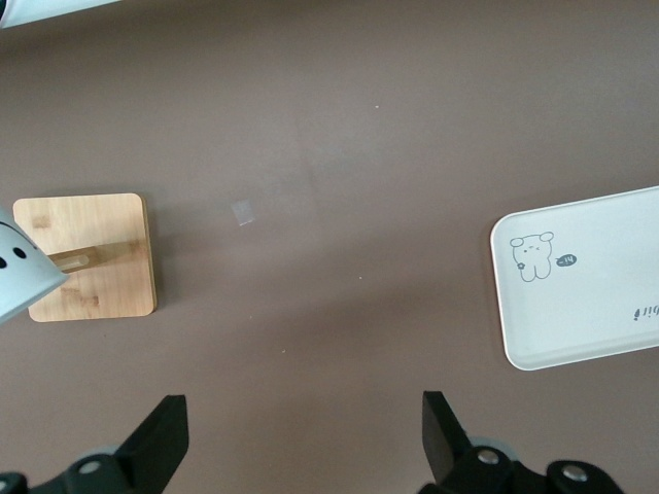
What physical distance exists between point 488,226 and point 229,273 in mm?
349

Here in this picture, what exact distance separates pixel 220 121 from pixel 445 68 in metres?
0.29

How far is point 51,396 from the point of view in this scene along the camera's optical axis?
1.764 ft

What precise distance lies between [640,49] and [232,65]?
0.52 metres

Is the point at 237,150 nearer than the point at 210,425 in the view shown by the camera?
Yes

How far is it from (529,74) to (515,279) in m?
0.27

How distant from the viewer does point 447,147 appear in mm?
514

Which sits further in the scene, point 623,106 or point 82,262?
point 623,106

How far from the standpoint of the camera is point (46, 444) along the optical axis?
546 mm

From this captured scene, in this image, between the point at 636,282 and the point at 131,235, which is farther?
the point at 636,282

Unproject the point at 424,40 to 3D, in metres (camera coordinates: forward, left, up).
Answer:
(0.498, -0.116, 0.265)

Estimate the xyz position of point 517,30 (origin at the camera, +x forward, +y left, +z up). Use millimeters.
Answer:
(500, -233, 280)

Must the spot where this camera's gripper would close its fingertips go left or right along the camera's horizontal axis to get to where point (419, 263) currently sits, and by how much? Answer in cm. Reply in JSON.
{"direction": "right", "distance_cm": 12.6}

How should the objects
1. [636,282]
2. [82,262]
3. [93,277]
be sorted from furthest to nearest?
[636,282], [93,277], [82,262]

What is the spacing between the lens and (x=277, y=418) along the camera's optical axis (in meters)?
0.55

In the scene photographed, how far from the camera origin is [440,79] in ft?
1.65

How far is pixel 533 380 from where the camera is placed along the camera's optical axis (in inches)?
21.89

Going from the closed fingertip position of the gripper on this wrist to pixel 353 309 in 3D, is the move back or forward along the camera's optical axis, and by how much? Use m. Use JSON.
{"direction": "forward", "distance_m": 0.372}

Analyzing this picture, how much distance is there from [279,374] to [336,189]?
26.0cm

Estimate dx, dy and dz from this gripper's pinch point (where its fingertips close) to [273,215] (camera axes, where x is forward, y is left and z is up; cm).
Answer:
(35.4, 6.7, 10.9)

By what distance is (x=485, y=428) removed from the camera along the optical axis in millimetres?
563

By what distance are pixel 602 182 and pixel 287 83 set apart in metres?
0.43

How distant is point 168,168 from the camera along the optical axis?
50.6cm

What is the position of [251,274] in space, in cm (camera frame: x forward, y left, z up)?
(52.6, 10.7, -3.0)

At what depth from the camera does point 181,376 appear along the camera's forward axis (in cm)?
54.0

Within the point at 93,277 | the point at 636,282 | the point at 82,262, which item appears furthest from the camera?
the point at 636,282

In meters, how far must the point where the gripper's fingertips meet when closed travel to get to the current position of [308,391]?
0.41
